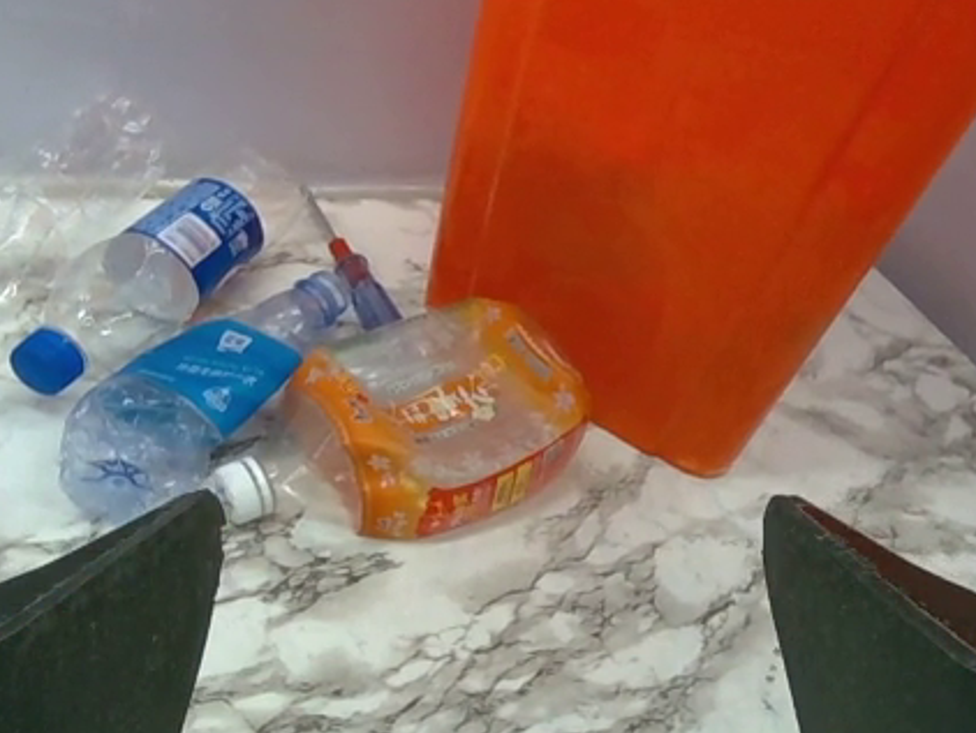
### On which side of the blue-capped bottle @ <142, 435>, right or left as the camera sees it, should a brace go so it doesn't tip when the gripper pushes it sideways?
left

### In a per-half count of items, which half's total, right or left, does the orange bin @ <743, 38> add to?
right

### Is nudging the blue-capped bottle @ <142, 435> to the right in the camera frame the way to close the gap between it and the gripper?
yes

